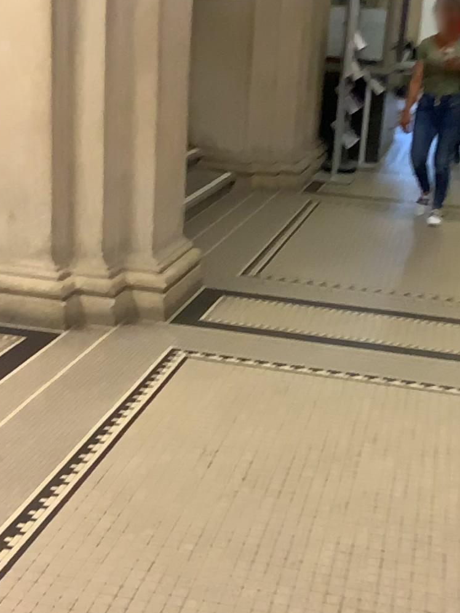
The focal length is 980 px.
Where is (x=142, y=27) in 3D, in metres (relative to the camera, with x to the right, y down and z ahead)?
(-0.40, -1.27, 4.50)

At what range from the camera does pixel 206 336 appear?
4.55 metres

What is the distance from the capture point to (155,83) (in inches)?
181

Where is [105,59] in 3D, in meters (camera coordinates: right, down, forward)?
(-0.55, -1.10, 4.41)

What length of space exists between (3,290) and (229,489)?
1888mm

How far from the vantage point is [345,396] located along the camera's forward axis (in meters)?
3.94

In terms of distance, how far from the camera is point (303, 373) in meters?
4.17

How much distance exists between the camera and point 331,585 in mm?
2604

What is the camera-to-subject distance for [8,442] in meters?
3.31

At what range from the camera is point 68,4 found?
4.30 meters

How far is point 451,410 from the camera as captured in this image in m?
3.86

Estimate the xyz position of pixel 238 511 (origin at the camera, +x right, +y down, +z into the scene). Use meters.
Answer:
(0.03, 0.62, 2.97)

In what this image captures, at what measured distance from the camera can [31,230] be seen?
14.9 feet
